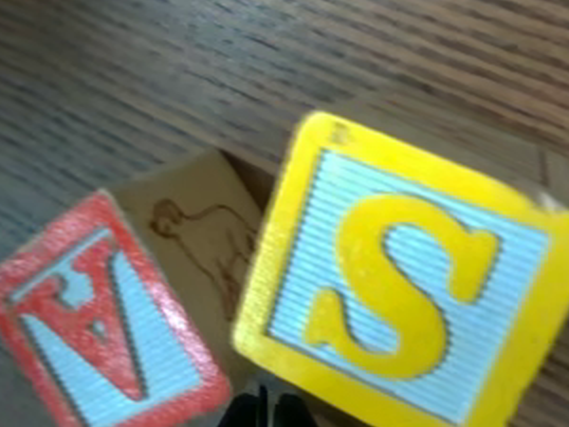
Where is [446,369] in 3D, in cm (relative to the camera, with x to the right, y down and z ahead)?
(1.6, 1.5, 6.2)

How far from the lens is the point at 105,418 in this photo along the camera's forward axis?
0.081 m

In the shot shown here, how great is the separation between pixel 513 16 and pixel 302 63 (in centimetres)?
2.9

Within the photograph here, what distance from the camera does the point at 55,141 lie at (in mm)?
110

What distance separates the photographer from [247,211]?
0.092 m

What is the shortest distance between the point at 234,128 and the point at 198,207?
1.9 cm

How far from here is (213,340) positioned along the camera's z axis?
0.239ft

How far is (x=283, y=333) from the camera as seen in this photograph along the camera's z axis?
0.067 meters

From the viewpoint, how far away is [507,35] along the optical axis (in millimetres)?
79

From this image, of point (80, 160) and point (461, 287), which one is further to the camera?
point (80, 160)

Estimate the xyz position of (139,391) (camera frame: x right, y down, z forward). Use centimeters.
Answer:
(-1.8, 2.2, 7.7)

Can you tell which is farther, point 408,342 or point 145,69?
point 145,69

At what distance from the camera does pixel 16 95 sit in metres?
0.110

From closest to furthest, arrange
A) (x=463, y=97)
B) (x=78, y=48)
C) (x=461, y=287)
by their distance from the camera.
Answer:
1. (x=461, y=287)
2. (x=463, y=97)
3. (x=78, y=48)

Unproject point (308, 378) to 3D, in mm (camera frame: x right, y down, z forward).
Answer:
(3, 18, 67)

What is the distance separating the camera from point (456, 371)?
0.061 m

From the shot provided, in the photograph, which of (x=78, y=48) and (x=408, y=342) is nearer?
(x=408, y=342)

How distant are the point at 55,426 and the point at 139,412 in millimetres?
62

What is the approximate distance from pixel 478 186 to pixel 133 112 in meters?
0.065

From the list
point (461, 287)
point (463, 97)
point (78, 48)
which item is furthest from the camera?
point (78, 48)

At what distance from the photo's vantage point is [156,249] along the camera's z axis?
73 millimetres

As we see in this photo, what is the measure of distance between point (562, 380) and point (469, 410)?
3.4 cm

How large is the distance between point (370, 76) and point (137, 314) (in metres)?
0.045
